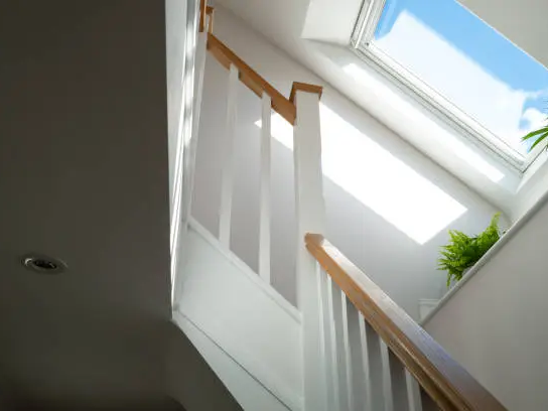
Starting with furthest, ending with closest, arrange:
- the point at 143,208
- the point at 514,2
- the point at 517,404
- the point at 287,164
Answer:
1. the point at 287,164
2. the point at 514,2
3. the point at 517,404
4. the point at 143,208

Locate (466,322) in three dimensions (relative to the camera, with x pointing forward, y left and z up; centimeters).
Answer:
(225, -84, -51)

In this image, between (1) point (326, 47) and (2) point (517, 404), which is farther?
(1) point (326, 47)

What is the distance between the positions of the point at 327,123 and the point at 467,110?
0.96 m

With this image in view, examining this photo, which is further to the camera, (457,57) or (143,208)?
(457,57)

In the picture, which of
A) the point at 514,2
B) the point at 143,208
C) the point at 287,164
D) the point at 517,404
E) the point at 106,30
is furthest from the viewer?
the point at 287,164

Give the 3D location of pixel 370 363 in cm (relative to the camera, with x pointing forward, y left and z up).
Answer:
(116, -22, -35)

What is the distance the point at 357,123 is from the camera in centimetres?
372

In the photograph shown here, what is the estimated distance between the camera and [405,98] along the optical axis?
3595 mm

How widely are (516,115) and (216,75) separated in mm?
2037

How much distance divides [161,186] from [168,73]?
291mm

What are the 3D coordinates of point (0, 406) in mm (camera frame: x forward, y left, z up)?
(2348, 1216, -894)

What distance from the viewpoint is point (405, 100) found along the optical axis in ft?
11.8

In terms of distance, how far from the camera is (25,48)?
810 mm

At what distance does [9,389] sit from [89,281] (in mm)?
1146

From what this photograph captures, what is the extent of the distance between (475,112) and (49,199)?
10.1ft

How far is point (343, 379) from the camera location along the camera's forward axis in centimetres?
134

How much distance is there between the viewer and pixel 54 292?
5.20ft

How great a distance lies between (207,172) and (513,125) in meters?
2.03

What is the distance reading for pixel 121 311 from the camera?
1.66 m

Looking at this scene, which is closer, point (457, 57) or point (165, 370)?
point (165, 370)

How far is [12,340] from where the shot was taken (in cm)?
192

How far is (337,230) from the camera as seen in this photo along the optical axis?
11.0 ft
